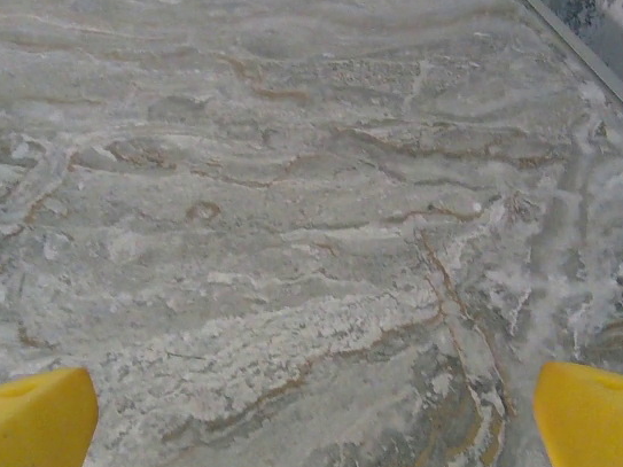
How far away does the surface at (395, 131) sit from the point where this was shot? Answer: 23.7 cm
How far away does the surface at (57, 57) sit from the point where this was shot? Answer: 27.2 cm
How far away does the surface at (71, 184) sit from the point where this was shot? Answer: 21.0 cm
How far away does the surface at (405, 195) sit from the point where this was shot? Answer: 21.0 cm
How far away does the surface at (562, 288) sit from the point where this was shot? Answer: 18.1 cm
How far away does the surface at (409, 150) sit from the point where this was shot? Answer: 22.8 cm
